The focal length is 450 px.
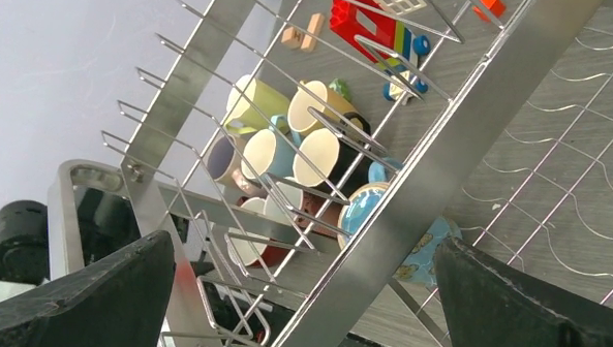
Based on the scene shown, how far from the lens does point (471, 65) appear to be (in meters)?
0.600

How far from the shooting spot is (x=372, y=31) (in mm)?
659

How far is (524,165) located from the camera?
0.502m

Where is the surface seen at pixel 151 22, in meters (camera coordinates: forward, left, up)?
(0.922, 0.315, 0.308)

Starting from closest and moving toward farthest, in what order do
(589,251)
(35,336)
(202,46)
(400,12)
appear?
1. (35,336)
2. (202,46)
3. (589,251)
4. (400,12)

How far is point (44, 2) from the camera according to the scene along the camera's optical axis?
79.8 centimetres

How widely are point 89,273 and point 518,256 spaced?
1.384 ft

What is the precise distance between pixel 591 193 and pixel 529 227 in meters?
0.069

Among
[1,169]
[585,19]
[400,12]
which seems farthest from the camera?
[1,169]

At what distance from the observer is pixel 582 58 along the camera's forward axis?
49.5 centimetres

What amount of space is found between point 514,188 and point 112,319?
1.598 ft

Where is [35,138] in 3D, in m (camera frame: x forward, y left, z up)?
(0.794, 0.479, 0.061)

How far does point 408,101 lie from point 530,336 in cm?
60.1

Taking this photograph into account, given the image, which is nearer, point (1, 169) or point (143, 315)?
point (143, 315)

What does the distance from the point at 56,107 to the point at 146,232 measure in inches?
24.66

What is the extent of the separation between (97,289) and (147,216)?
24.1cm

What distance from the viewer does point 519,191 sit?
0.495m

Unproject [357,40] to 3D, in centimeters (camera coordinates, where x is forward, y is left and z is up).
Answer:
(57.2, -6.5, 16.8)

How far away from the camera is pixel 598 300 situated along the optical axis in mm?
408

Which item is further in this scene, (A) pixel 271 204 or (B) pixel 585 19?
(A) pixel 271 204

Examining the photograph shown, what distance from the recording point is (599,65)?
47.9 cm

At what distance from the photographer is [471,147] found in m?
0.157

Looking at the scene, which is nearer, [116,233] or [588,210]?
[116,233]
